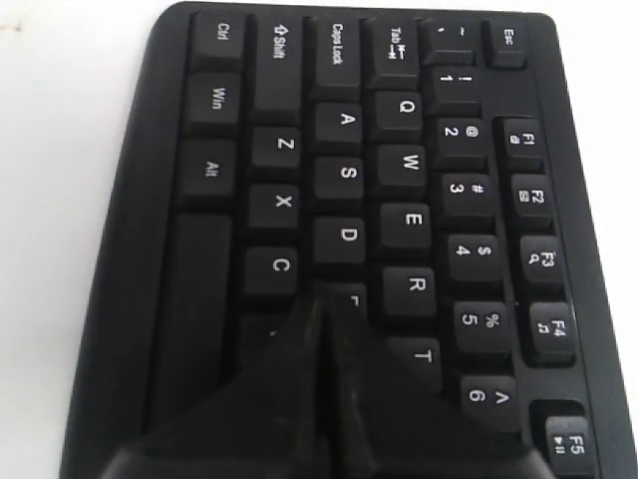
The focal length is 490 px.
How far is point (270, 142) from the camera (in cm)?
14.9
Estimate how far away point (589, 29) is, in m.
0.193
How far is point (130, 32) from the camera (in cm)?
18.0
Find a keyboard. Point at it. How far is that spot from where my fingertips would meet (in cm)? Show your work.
Where the fingertips would meet: at (324, 358), depth ≈ 12.0 cm
Keyboard: at (349, 180), depth ≈ 14.6 cm
Forward = object depth - fingertip depth = 14.6 - 12.0 = 2.6 cm
Right of the fingertips ≈ 0.8 cm
Down from the fingertips ≈ -4.6 cm
Total distance = √(forward² + right² + down²) = √(2.6² + 0.8² + (-4.6)²) = 5.3 cm
